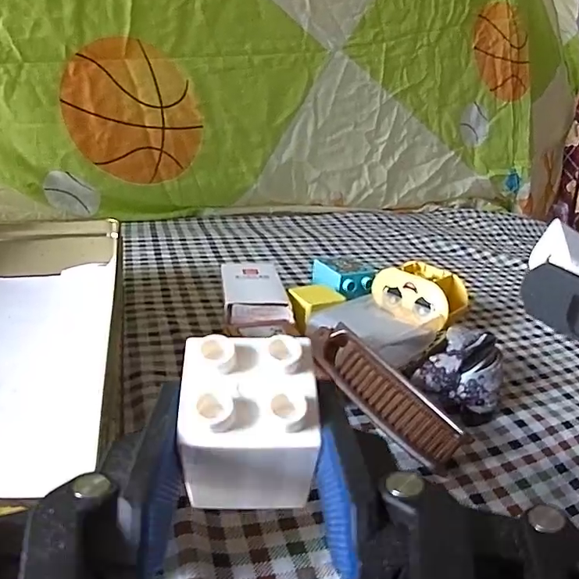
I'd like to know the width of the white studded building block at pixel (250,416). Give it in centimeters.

3.1

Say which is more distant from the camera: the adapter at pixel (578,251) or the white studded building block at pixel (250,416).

adapter

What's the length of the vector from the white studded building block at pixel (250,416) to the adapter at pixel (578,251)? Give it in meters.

0.127

